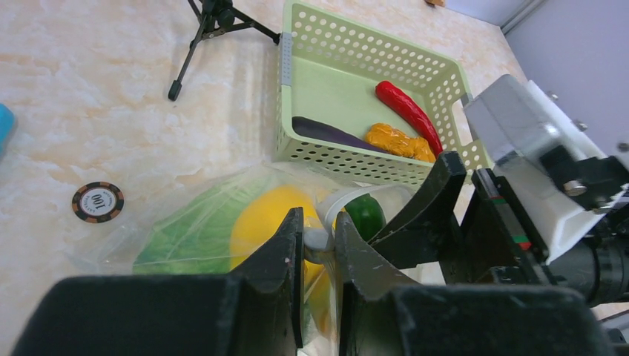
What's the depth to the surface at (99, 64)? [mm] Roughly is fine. Somewhere near 348 mm.
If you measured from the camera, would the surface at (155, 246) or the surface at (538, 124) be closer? Pretty sure it's the surface at (538, 124).
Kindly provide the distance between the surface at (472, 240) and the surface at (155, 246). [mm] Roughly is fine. The distance is about 265 mm.
